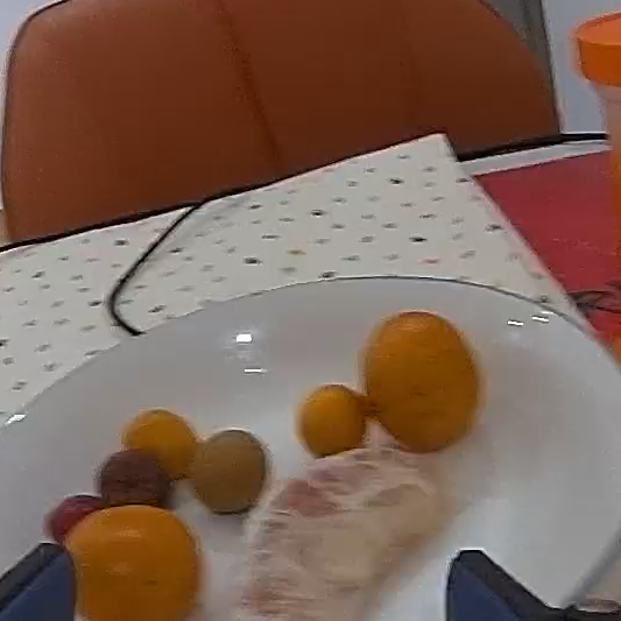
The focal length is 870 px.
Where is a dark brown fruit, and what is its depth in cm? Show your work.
Pixel: (131, 477)
Endpoints: (98, 477), (169, 478)
Apparent size = sqrt((169 - 98)**2 + (478 - 477)**2) = 71 px
Physical size ~ 2.3 cm
Depth = focal length * physical size / apparent size = 870 * 2.3 / 71 = 28.2 cm
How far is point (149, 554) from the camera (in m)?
0.229
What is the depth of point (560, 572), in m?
0.191
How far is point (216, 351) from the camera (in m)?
0.331
